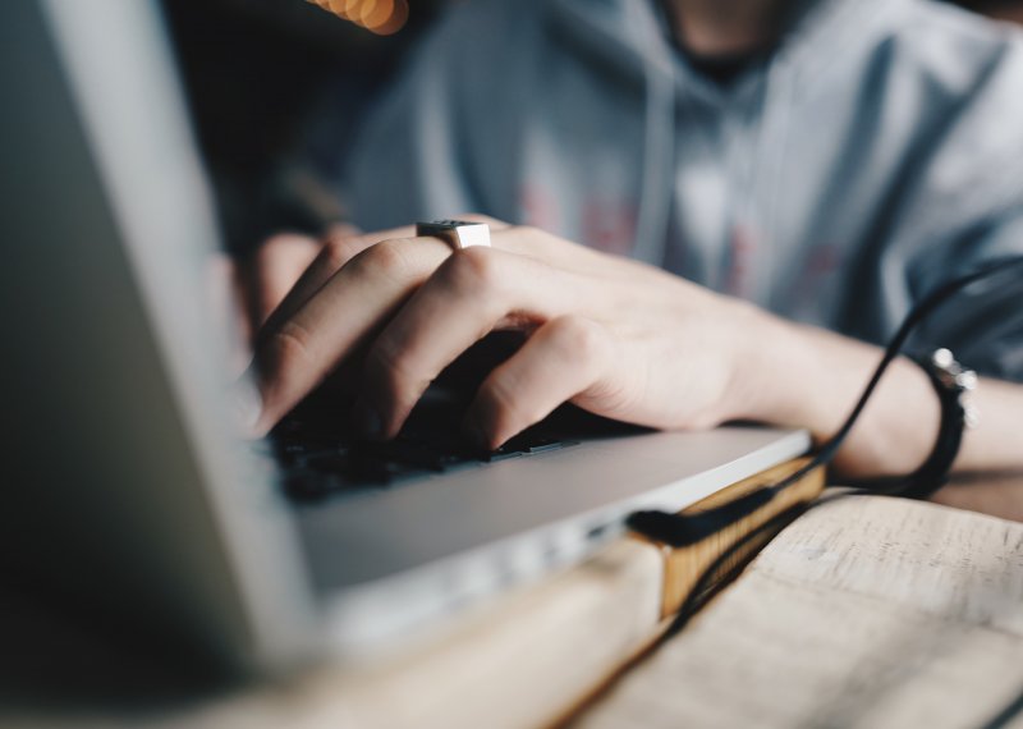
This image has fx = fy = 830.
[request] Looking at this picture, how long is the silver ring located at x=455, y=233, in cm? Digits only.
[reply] 2.2
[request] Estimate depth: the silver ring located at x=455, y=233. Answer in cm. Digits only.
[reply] 24.5
